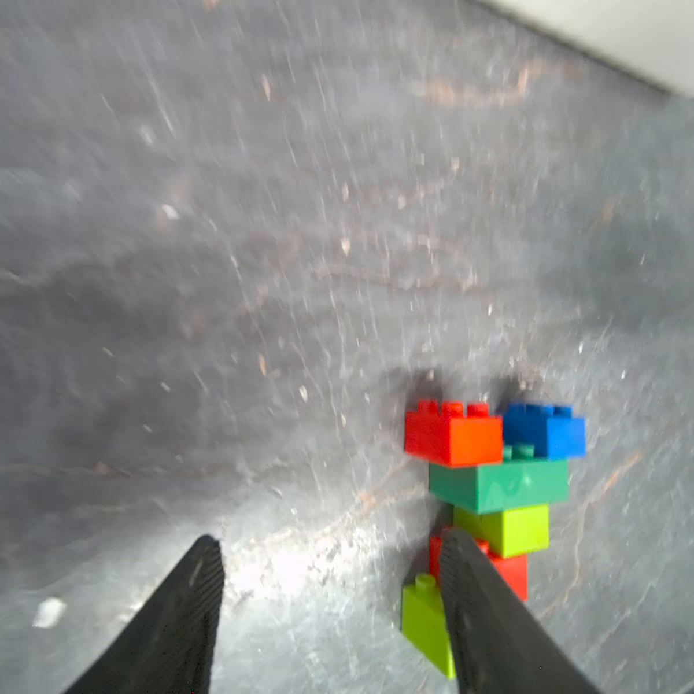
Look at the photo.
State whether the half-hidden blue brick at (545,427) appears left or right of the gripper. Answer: right
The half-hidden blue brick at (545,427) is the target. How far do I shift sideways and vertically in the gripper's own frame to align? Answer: 11.0 cm right, then 3.7 cm down
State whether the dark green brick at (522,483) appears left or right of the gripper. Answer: right
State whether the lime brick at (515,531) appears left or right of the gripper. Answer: right
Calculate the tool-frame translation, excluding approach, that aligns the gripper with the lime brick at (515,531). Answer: 8.6 cm right, then 6.6 cm down
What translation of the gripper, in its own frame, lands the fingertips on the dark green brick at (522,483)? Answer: 9.2 cm right, then 5.0 cm down, then 7.1 cm forward
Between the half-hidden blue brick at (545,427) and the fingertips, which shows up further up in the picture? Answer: the half-hidden blue brick at (545,427)
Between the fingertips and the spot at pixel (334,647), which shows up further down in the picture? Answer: the spot at pixel (334,647)
